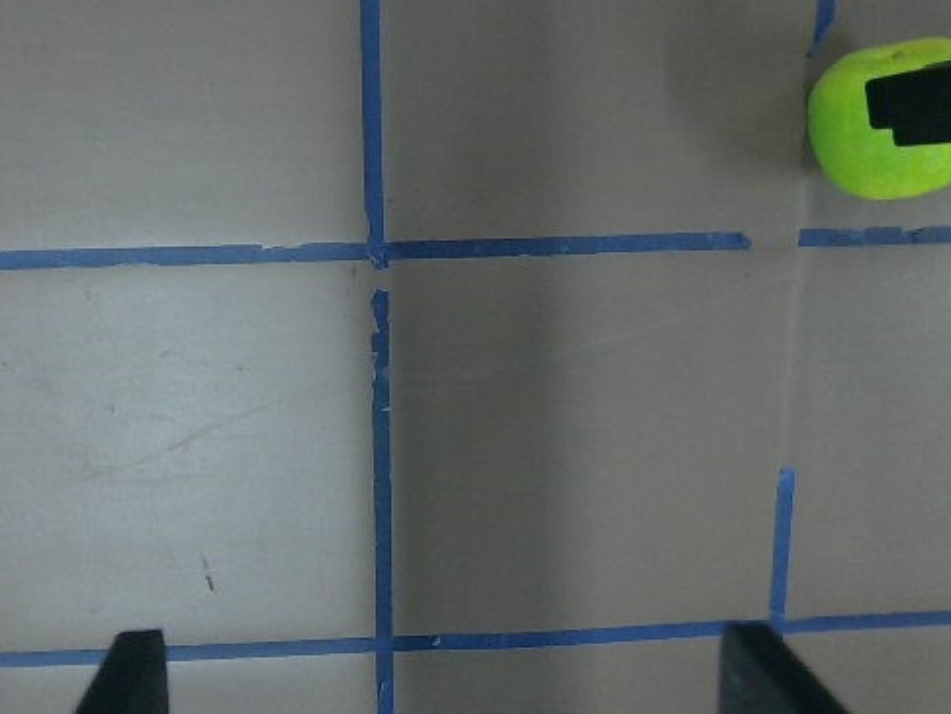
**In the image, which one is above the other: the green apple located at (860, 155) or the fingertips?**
The green apple located at (860, 155).

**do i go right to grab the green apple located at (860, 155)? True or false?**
True.

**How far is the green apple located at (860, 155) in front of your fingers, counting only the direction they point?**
29.9 cm.

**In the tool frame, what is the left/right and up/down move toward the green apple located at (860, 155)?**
Right: 22.6 cm, then up: 10.5 cm.

